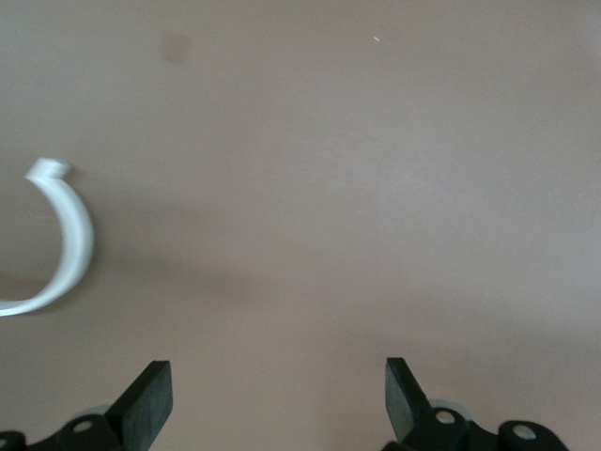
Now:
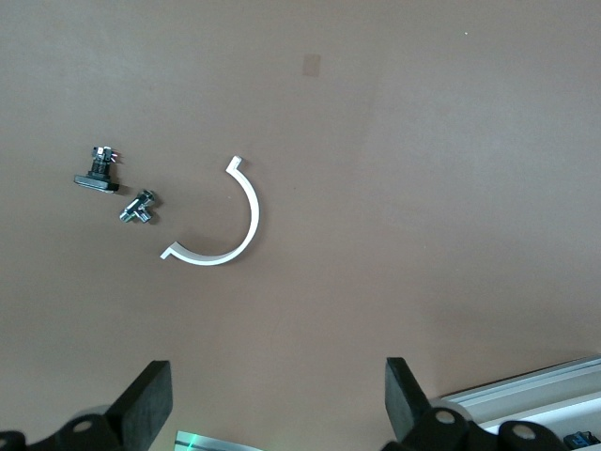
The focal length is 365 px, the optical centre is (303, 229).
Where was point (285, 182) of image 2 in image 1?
[129, 203]
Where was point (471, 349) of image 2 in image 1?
[365, 434]
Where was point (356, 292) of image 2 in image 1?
[220, 358]
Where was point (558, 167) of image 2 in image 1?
[472, 216]
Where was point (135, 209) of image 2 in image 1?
out of view
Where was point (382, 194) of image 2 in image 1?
[262, 230]
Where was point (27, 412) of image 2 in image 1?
out of view
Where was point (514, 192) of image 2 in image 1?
[422, 241]
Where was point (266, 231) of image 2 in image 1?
[95, 268]
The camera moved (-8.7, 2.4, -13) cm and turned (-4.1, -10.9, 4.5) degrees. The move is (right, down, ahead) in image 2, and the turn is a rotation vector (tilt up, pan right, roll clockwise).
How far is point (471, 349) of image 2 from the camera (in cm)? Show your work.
Same point in image 1: (365, 434)
Lens distortion: small
Without the rotation = (365, 434) rotated by (4.1, 10.9, -4.5) degrees = (452, 403)
Shift in y = 403 − 349 = 54 px
Pixels from centre = 403 − 229 = 174 px
Depth = (focal length × move down − pixels from centre × move ahead) ÷ shift = (365 × 2.4 − 174 × (-13)) ÷ 54 = (876 − (-2262)) ÷ 54 = 3138 ÷ 54 = 58.1 cm
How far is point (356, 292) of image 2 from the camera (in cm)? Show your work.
Same point in image 1: (220, 358)
Lens distortion: small
Without the rotation = (220, 358) rotated by (4.1, 10.9, -4.5) degrees = (301, 330)
Shift in x = 301 − 356 = -55 px
Pixels from centre = 301 − 303 = -2 px
Depth = (focal length × move right − pixels from centre × move ahead) ÷ shift = (365 × (-8.7) − (-2) × (-13)) ÷ (-55) = (-3175.5 − 26) ÷ (-55) = -3201.5 ÷ (-55) = 58.2 cm
